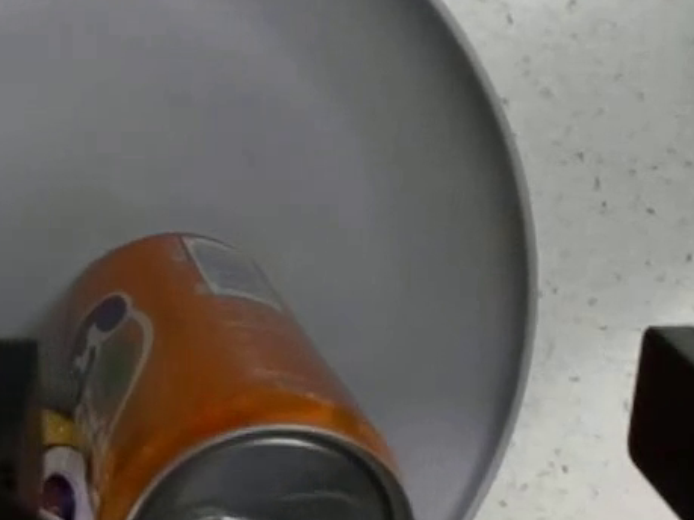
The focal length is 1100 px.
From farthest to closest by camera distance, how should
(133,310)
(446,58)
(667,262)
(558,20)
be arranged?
(667,262), (558,20), (446,58), (133,310)

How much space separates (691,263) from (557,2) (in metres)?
0.086

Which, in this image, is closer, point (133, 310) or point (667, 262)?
point (133, 310)

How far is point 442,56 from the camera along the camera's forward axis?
0.894 ft

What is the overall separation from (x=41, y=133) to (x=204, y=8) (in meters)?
0.050

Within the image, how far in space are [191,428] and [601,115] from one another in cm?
16.3

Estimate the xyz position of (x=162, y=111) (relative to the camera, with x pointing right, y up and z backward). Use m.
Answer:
(-0.045, 0.037, -0.268)

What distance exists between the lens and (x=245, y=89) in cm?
27.2

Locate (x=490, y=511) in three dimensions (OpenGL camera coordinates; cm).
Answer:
(4.0, -7.4, -33.9)

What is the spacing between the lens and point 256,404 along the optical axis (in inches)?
7.47

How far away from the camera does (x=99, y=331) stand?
0.242 m

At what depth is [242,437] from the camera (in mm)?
186

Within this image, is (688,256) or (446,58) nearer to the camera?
(446,58)

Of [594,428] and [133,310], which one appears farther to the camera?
[594,428]

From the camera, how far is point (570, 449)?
0.339 m

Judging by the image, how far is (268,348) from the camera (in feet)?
0.696

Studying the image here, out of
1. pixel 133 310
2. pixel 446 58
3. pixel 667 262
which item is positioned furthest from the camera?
pixel 667 262

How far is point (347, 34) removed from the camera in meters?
0.270

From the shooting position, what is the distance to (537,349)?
0.324 meters

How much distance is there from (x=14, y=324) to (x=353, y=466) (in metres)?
0.120

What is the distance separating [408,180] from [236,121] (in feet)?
0.155

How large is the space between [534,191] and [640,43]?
0.045 m

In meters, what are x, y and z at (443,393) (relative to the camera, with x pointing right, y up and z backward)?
(0.025, -0.036, -0.311)
